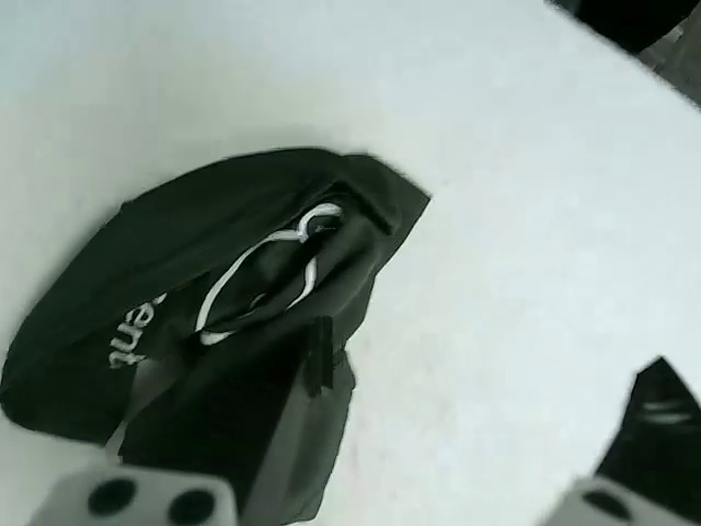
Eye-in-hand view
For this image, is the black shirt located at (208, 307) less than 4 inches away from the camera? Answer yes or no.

No

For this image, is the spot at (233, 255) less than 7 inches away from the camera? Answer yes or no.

No

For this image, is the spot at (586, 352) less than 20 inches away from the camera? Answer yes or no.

Yes

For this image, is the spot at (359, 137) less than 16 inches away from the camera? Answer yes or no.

Yes

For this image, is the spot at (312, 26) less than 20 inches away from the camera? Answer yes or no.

Yes

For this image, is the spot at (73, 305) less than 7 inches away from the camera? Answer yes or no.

No

